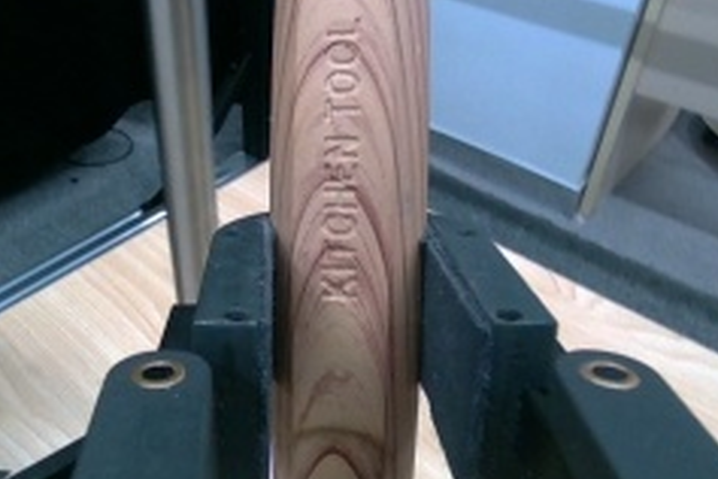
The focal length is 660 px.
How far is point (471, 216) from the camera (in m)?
1.51
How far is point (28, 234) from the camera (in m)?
1.52
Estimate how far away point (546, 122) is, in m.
1.45
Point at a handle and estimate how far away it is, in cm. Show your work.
Location: (346, 137)
Edges: (271, 206), (425, 206)
Size in the image = 425 - 271 = 154 px
Physical size ≈ 2.3 cm
Distance from the camera = focal length * physical size / size in the image = 660 * 2.3 / 154 = 9.9 cm
